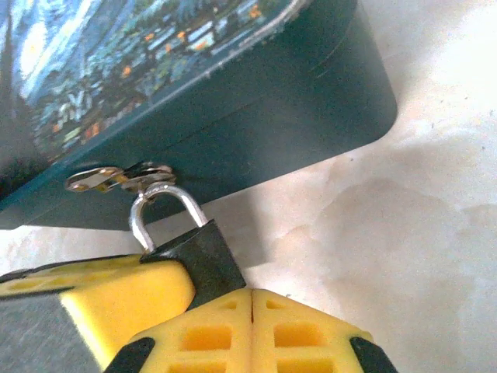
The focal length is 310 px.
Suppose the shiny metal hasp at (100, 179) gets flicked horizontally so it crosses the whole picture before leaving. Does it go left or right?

Right

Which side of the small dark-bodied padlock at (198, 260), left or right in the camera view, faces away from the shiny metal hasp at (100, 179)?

Right

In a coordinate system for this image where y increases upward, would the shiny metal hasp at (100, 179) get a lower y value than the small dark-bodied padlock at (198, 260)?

No

